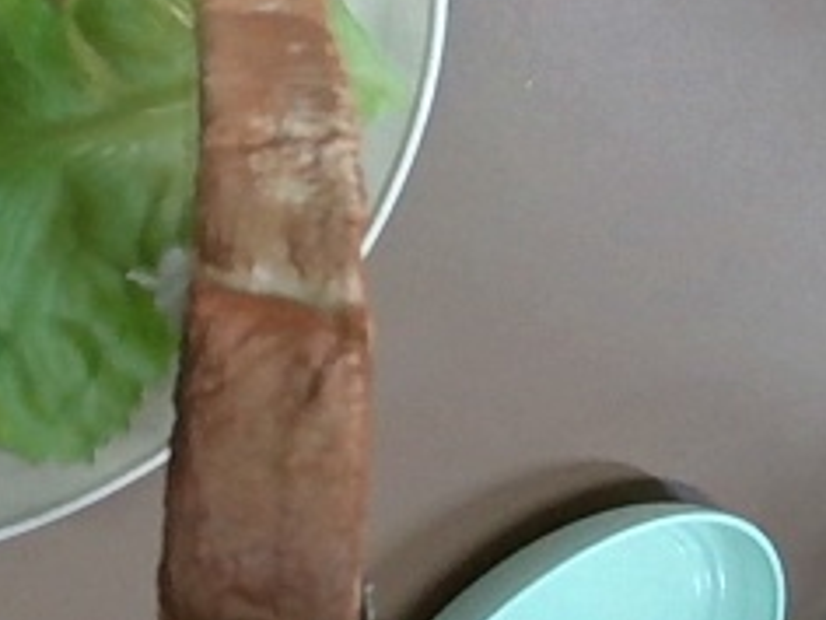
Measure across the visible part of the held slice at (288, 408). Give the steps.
True size: about 1.8 cm
Edges: (175, 402), (371, 413)
Size in pixels = sqrt((371 - 175)^2 + (413 - 402)^2) = 196 px
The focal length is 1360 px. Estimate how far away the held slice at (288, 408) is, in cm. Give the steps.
Distance = focal length * true size / size in pixels = 1360 * 1.8 / 196 = 12.5 cm
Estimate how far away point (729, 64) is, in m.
0.394
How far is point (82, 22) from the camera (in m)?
0.233
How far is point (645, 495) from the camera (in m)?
0.469
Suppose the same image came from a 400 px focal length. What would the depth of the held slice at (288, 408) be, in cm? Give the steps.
Distance = focal length * true size / size in pixels = 400 * 1.8 / 196 = 3.7 cm
